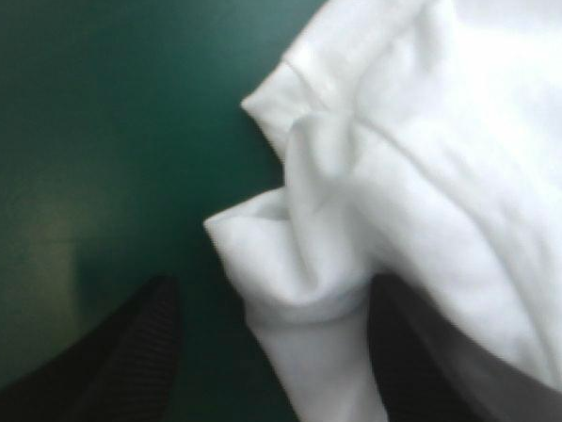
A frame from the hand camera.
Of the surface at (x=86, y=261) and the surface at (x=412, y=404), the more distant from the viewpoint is the surface at (x=86, y=261).
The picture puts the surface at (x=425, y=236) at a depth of 4.4 inches.
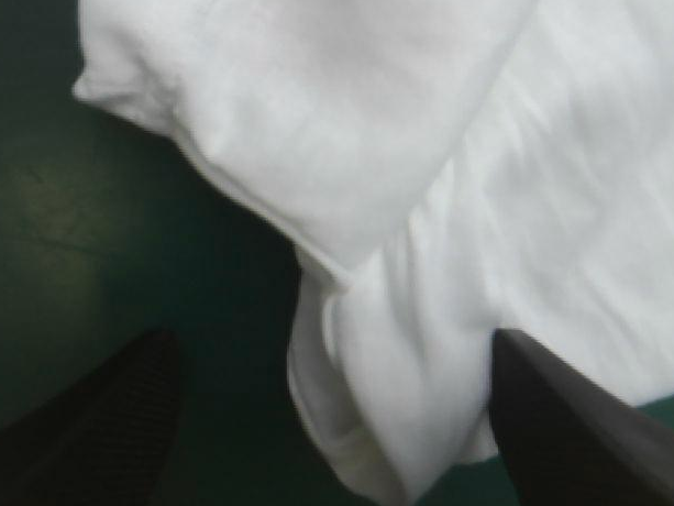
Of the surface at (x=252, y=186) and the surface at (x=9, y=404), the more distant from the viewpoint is the surface at (x=9, y=404).
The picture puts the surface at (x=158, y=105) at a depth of 3.8 inches.
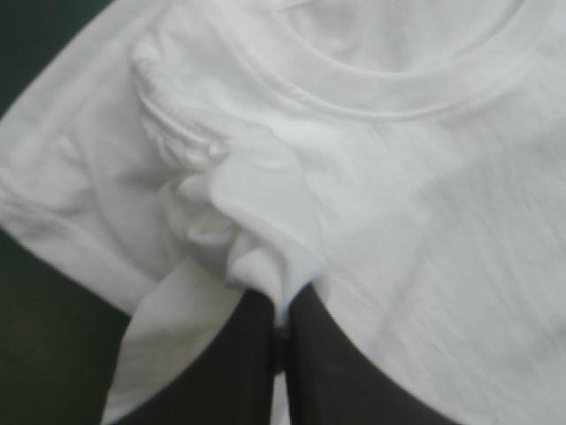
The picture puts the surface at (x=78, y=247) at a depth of 7.3 inches.
